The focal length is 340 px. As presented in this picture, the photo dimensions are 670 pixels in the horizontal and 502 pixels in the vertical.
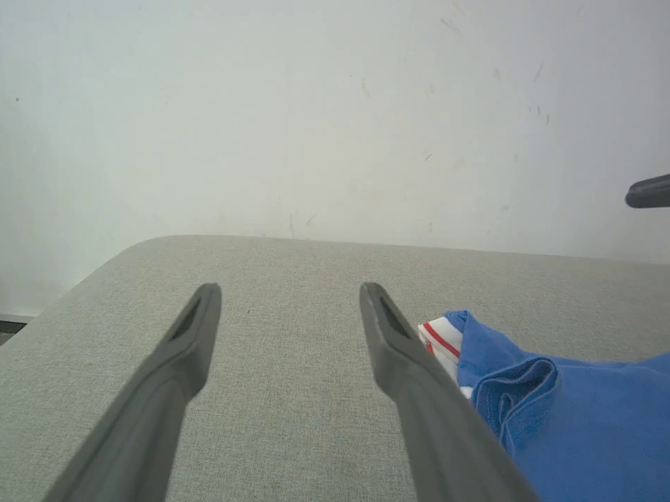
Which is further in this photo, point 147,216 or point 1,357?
point 147,216

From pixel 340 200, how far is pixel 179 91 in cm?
34.8

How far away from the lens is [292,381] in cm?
26.9

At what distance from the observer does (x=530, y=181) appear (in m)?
0.633

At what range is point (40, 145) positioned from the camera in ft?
2.073

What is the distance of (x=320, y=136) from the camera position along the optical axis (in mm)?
613

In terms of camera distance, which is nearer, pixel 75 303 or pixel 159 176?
pixel 75 303

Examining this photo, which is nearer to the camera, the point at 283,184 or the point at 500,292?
the point at 500,292

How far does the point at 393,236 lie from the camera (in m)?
0.688

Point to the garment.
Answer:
(598,419)

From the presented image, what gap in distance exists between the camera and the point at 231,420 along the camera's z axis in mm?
236

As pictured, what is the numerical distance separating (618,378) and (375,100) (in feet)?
1.632

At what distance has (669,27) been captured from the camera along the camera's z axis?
53.0 centimetres

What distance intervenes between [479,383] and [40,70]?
0.837 meters

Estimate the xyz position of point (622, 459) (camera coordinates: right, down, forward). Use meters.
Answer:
(0.175, 0.127, 0.207)

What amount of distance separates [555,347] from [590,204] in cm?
44.7

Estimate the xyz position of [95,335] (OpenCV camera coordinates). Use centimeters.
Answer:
(-23.8, 8.4, 31.3)

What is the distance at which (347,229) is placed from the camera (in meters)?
0.686
